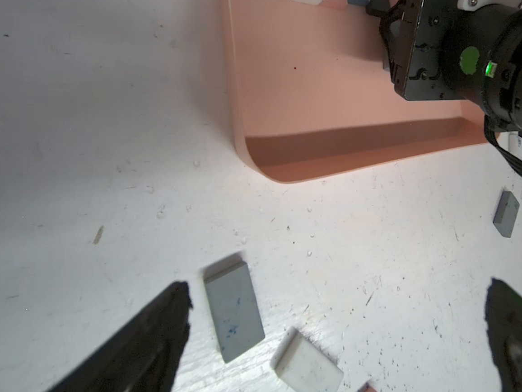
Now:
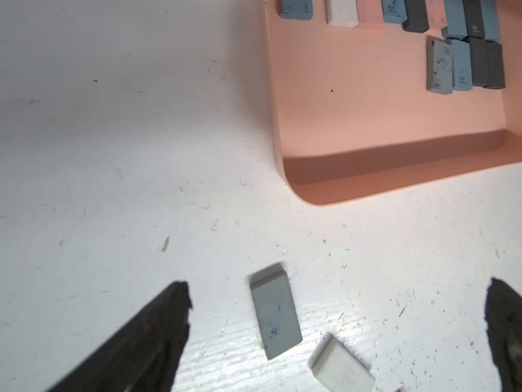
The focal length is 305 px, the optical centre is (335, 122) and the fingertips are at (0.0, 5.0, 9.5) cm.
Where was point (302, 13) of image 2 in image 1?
out of view
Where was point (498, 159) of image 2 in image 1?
[455, 142]
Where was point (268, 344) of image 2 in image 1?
[226, 345]
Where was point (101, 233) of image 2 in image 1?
[10, 222]
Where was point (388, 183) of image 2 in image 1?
[354, 162]
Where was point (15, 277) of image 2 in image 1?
out of view
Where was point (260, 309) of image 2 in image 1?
[215, 305]
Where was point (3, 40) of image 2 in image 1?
out of view
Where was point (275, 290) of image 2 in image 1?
[233, 284]
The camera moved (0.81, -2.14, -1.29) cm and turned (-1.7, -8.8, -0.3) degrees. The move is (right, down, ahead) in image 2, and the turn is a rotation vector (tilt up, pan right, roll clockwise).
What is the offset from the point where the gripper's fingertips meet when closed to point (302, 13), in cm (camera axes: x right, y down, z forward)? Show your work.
Same point in image 1: out of view, so can't triangulate
Depth ≈ 23.1 cm
Right of the camera ≈ -2.5 cm
Down from the camera ≈ -7.7 cm
Offset = (right, down, depth) − fingertips = (-2.5, -7.7, 23.1) − (0.0, 5.0, 9.5) = (-2.5, -12.7, 13.6) cm
Would closing now pinch that exact spot? no
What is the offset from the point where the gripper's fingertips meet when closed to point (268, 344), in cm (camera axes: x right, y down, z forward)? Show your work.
Same point in image 1: (226, 345)
Lens distortion: small, but non-square pixels can throw off triangulation
Depth ≈ 19.8 cm
Right of the camera ≈ -4.3 cm
Down from the camera ≈ 13.5 cm
Offset = (right, down, depth) − fingertips = (-4.3, 13.5, 19.8) − (0.0, 5.0, 9.5) = (-4.3, 8.5, 10.3) cm
Would closing now pinch that exact spot? no
